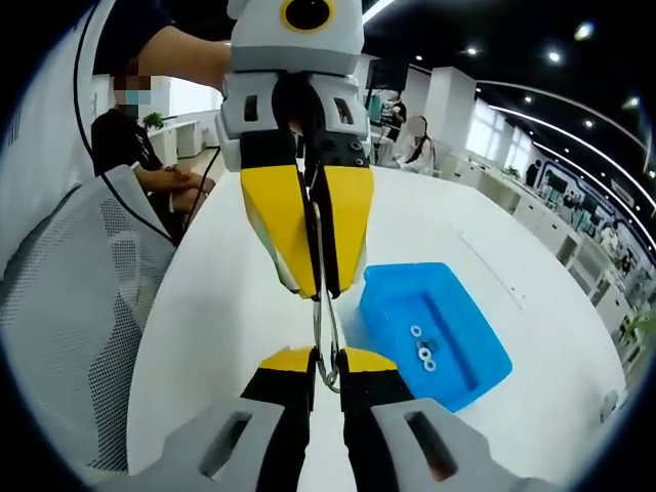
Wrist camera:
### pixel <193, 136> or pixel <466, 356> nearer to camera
Pixel <466, 356>.

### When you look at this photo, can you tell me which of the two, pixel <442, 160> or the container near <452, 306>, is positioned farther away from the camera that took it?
Pixel <442, 160>.

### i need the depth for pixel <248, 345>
About 186 millimetres.

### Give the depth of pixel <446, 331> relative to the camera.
About 227 millimetres.

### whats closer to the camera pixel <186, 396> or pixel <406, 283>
Pixel <186, 396>.

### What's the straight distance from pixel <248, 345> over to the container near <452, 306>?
About 236 millimetres.

